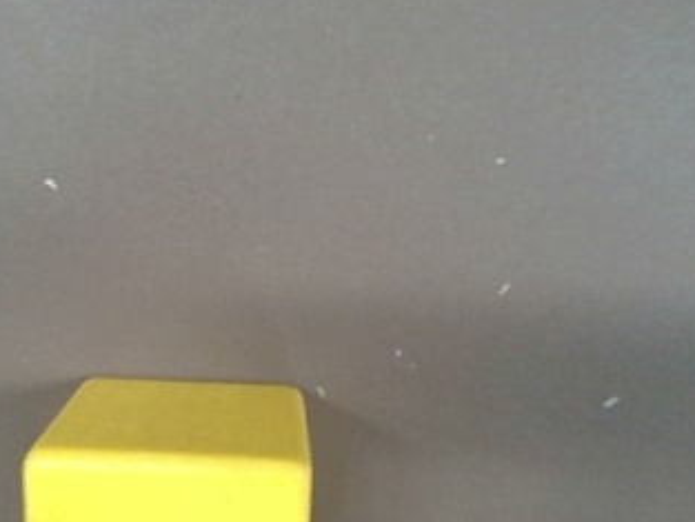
distance camera to the spot at pixel 400,360 = 18.8cm
the spot at pixel 185,345 distance from viewpoint = 18.4cm
the spot at pixel 200,280 distance from viewpoint = 18.2cm
